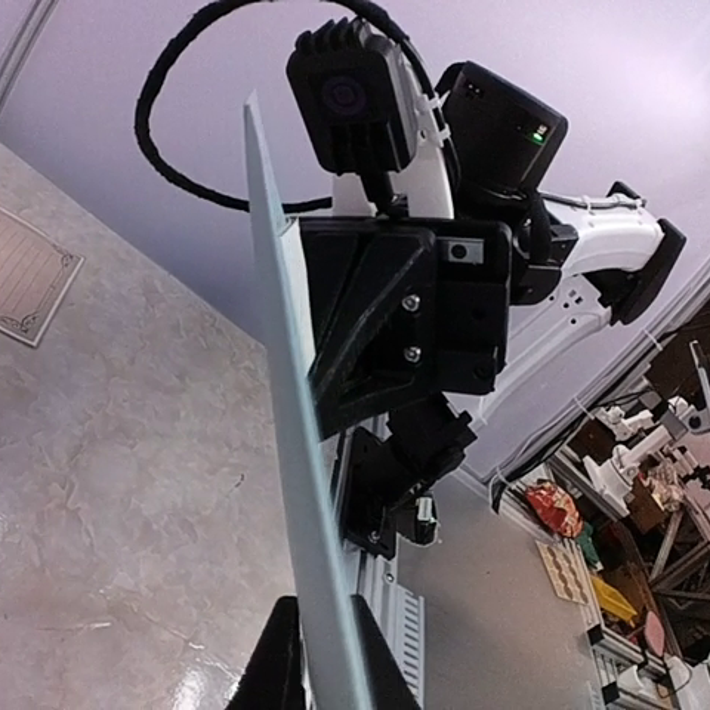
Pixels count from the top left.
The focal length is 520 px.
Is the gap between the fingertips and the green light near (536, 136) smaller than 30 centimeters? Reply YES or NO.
YES
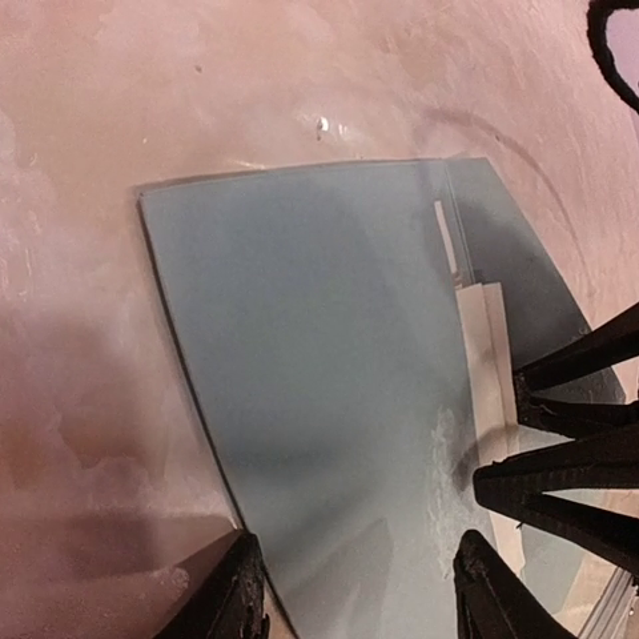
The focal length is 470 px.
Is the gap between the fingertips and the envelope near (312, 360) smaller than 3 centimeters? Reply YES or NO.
NO
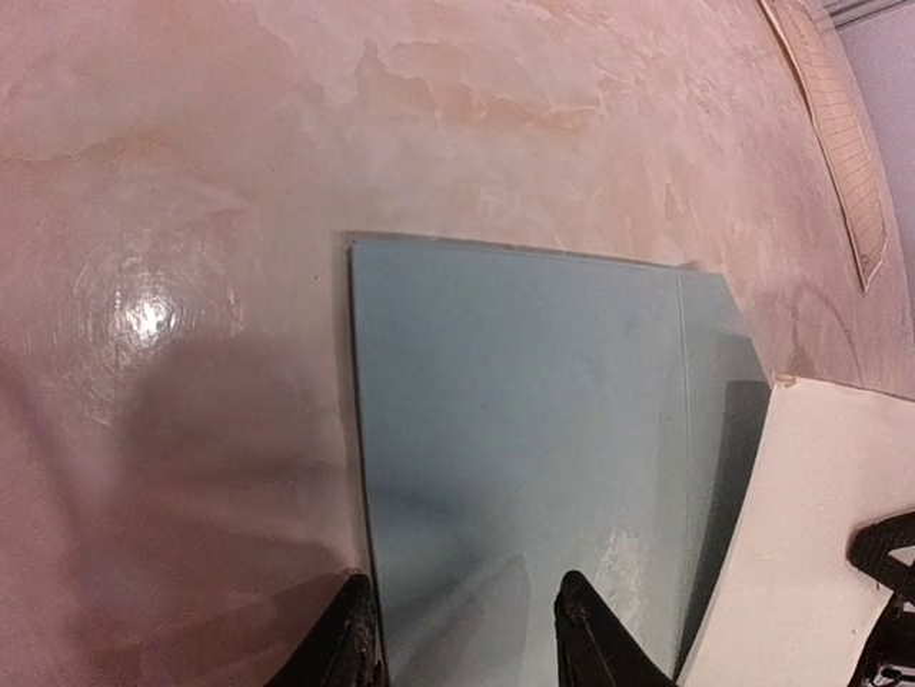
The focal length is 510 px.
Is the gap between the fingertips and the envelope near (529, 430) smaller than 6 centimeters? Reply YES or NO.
YES
